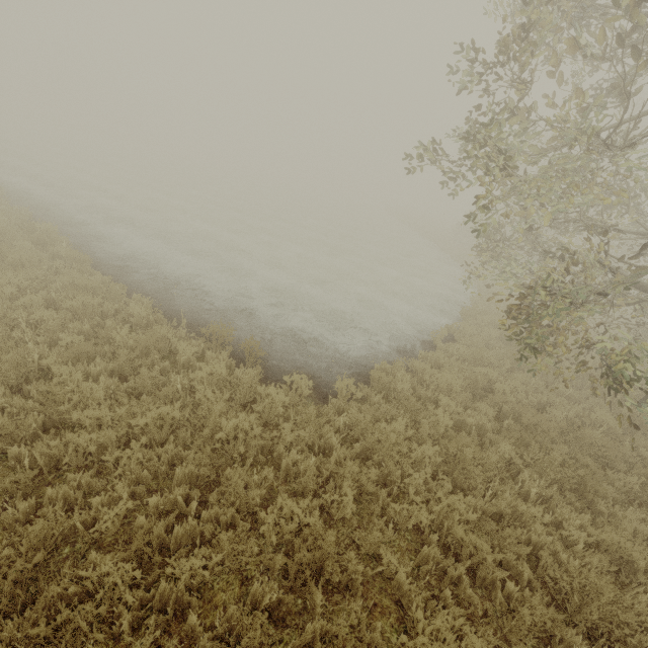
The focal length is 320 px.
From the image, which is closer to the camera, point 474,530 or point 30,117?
point 474,530

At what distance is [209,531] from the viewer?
3.64 metres

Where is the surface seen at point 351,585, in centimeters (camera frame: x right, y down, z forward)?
(31, 295, 365)

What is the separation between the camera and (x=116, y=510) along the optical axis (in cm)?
347

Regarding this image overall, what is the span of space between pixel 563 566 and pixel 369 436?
9.67ft

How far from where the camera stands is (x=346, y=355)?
840cm

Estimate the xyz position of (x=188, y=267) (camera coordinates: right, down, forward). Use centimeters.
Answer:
(-479, -199, 1148)

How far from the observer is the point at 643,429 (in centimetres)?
766

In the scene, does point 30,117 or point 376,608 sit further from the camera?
point 30,117

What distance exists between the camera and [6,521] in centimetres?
332

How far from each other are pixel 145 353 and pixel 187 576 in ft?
14.4

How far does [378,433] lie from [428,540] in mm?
1612

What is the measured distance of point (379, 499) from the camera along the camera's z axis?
464cm

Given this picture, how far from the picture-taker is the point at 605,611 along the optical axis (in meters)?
3.71

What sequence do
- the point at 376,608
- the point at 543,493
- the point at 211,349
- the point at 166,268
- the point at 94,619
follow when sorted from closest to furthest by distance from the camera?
1. the point at 94,619
2. the point at 376,608
3. the point at 543,493
4. the point at 211,349
5. the point at 166,268

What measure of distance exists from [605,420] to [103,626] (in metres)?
8.96

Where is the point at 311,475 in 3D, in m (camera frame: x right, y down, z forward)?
(-0.17, 2.05, 4.38)

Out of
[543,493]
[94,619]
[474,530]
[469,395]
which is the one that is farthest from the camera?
[469,395]

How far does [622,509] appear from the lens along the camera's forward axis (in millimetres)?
5379

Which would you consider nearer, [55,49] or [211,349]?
[211,349]
